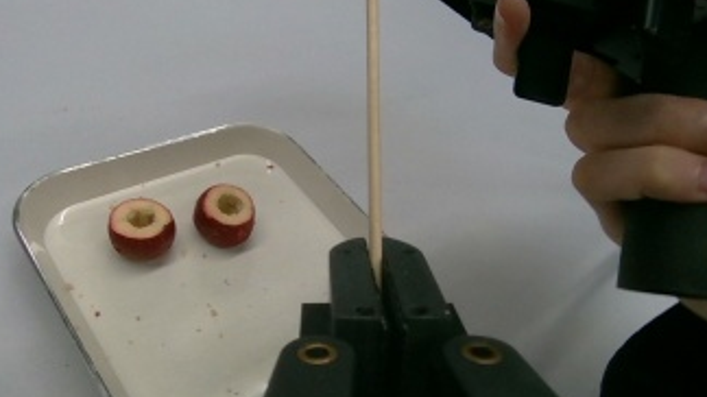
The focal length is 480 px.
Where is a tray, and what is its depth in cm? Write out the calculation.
Location: (66, 190)
Edges: (72, 333), (340, 187)
Size in the image = sqrt((340 - 72)**2 + (333 - 187)**2) = 305 px
Physical size ~ 15.0 cm
Distance = focal length * physical size / size in the image = 480 * 15.0 / 305 = 23.6 cm
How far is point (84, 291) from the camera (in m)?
0.207
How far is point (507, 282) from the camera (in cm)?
27.8
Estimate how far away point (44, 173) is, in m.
0.244
